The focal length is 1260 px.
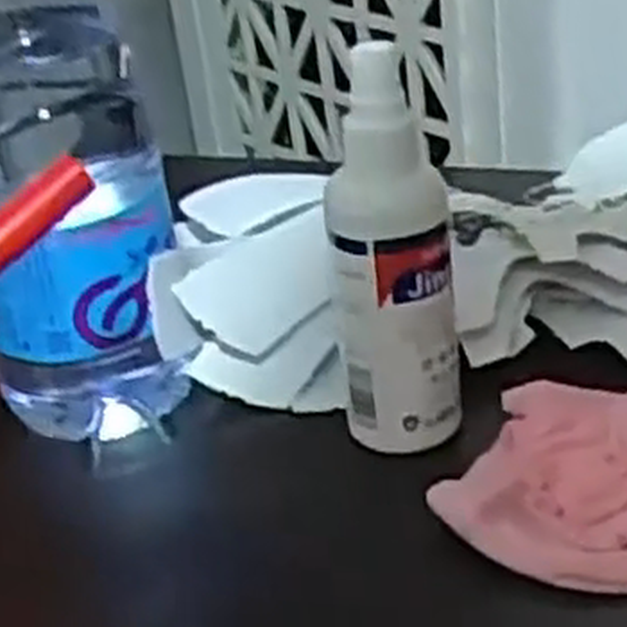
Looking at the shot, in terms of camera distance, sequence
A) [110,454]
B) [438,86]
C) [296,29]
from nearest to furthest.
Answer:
[110,454] < [438,86] < [296,29]

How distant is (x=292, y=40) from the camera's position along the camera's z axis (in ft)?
3.005

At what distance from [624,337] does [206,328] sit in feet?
0.498

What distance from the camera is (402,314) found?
391 millimetres

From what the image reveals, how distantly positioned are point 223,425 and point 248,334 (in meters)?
0.034

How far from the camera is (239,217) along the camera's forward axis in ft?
1.668

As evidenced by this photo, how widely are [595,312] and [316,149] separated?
51.7 cm

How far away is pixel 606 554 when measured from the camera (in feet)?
1.163

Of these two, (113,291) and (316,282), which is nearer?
(113,291)

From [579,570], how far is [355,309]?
0.107 m

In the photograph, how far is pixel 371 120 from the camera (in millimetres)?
375

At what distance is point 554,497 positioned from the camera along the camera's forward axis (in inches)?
14.73

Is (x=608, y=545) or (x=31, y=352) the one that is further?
(x=31, y=352)

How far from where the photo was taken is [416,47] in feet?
2.629

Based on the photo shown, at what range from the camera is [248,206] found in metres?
0.515

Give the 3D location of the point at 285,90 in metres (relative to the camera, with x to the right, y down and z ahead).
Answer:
(-0.020, -0.167, 0.953)

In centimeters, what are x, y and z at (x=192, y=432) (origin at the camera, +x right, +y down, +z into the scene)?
(-4.3, 4.3, 45.1)

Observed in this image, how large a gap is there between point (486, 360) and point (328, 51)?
1.571 feet

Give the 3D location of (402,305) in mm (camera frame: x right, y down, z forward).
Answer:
(28, -2, 391)

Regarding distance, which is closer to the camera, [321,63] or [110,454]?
[110,454]

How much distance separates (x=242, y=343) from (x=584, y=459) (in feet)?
0.429

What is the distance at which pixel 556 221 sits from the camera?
0.477 m

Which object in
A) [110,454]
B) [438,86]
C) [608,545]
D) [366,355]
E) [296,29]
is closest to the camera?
[608,545]
